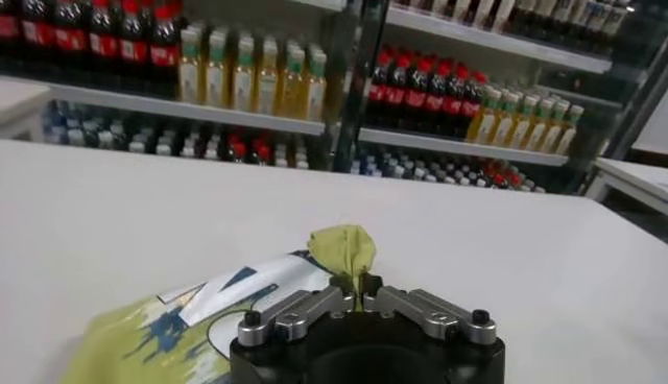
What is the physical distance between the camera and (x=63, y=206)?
38.1 cm

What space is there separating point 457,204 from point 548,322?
9.98 inches

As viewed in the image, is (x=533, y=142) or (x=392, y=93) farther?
(x=533, y=142)

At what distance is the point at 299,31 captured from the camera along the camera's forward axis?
122.2cm

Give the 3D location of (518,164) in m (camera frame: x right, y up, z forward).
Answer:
(0.842, 0.151, 1.565)

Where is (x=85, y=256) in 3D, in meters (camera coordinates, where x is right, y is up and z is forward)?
(-0.239, -0.056, 0.328)

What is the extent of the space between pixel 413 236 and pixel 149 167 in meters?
0.39

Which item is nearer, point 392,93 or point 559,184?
point 392,93

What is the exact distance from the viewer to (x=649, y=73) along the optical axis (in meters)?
1.11

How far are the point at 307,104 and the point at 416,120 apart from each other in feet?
1.25

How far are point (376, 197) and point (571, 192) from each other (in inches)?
44.91

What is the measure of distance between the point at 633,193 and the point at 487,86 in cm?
57.5

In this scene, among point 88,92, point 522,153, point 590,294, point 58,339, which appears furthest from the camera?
point 522,153

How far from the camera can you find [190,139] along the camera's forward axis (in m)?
1.11

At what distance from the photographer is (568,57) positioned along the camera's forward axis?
3.802 feet

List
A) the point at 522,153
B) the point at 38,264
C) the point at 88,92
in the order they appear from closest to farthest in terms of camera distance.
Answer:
the point at 38,264 < the point at 88,92 < the point at 522,153

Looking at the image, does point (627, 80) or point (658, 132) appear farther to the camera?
point (658, 132)

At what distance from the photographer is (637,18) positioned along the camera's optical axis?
1.15 meters

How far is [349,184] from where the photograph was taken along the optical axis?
57.7 cm

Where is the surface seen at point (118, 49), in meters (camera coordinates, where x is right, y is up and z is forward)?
(-0.561, 0.384, 0.886)

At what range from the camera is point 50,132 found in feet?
3.23

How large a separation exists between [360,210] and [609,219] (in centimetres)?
56.1

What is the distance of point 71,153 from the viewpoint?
0.47 metres
